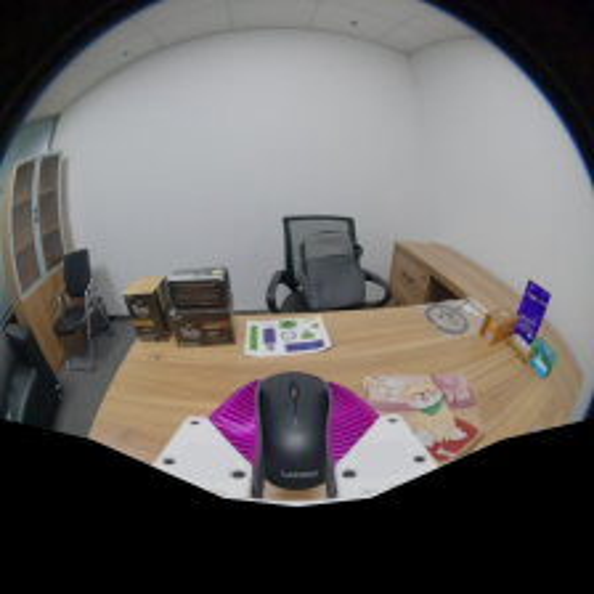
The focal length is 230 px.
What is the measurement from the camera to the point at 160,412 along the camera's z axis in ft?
1.111

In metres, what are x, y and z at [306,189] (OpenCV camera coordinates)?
(0.062, -0.739, 1.499)

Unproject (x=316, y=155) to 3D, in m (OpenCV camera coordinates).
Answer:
(0.134, -0.969, 1.386)

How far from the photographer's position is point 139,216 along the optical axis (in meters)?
1.399

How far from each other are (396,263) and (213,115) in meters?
1.618

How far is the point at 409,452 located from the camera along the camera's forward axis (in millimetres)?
67

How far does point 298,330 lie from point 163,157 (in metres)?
1.593

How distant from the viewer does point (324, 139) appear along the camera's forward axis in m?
1.332

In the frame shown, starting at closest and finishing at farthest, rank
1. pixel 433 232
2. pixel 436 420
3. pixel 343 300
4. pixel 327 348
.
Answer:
pixel 436 420 → pixel 327 348 → pixel 343 300 → pixel 433 232

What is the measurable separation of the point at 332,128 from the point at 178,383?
5.532 feet

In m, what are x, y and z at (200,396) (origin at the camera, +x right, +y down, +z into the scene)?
(-0.187, 0.194, 0.389)

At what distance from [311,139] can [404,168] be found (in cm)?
74.7

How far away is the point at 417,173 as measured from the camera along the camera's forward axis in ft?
4.842

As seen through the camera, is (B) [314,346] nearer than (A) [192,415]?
No

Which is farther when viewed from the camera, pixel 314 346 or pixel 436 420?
pixel 314 346

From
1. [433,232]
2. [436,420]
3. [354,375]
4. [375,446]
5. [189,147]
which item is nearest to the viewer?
[375,446]

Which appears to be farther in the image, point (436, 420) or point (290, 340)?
point (290, 340)

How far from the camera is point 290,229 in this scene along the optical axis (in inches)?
49.37

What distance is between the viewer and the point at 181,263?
1.629 metres

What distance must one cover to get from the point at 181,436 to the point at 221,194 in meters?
1.637

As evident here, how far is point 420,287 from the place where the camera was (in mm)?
1133

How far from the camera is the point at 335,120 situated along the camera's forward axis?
4.145 ft

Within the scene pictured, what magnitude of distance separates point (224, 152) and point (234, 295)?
1.096 metres
